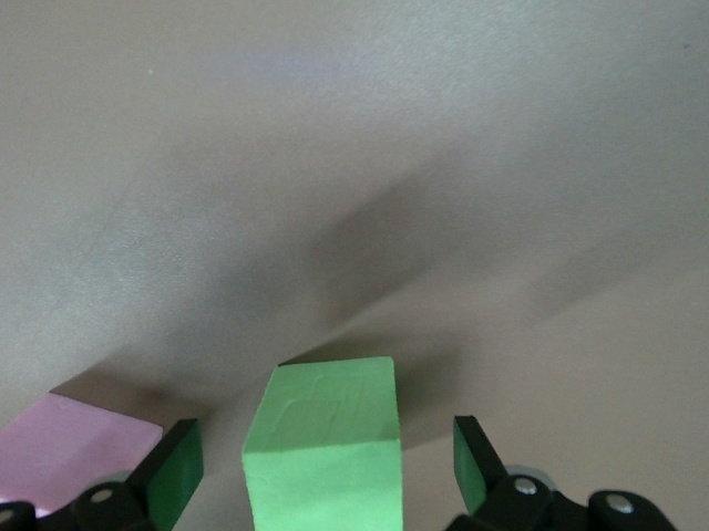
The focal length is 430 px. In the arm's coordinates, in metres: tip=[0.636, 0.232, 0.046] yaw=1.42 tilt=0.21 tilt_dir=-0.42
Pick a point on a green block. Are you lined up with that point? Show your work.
Green block: pixel (321, 458)
Spot straight below the gripper: (328, 423)
Error right in the image ≈ -0.001 m
Error up in the image ≈ -0.006 m
Image right, in the arm's axes = (cos(yaw), sin(yaw)) = (cos(1.42), sin(1.42)) = (0.150, 0.989)
Image up, in the arm's axes = (-sin(yaw), cos(yaw)) = (-0.989, 0.150)
Move = error right × image right + error up × image up = -0.001 × (0.150, 0.989) + (-0.006) × (-0.989, 0.150) = (0.006, -0.002) m
Target = tip + move = (0.636, 0.232) + (0.006, -0.002) = (0.642, 0.230) m
Distance to move = √(0.006² + (-0.002)²) = 0.006 m
Lined up (within 0.02 m)? 0.006 < 0.02, so yes
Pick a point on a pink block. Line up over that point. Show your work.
Pink block: pixel (64, 443)
Spot straight below the gripper: (328, 423)
Error right in the image ≈ -0.129 m
Error up in the image ≈ -0.033 m
Image right, in the arm's axes = (cos(yaw), sin(yaw)) = (cos(1.42), sin(1.42)) = (0.150, 0.989)
Image up, in the arm's axes = (-sin(yaw), cos(yaw)) = (-0.989, 0.150)
Move = error right × image right + error up × image up = -0.129 × (0.150, 0.989) + (-0.033) × (-0.989, 0.150) = (0.013, -0.133) m
Target = tip + move = (0.636, 0.232) + (0.013, -0.133) = (0.649, 0.099) m
Distance to move = √(0.013² + (-0.133)²) = 0.134 m
Lined up before moving (within 0.02 m)? 0.134 ≥ 0.02, so no
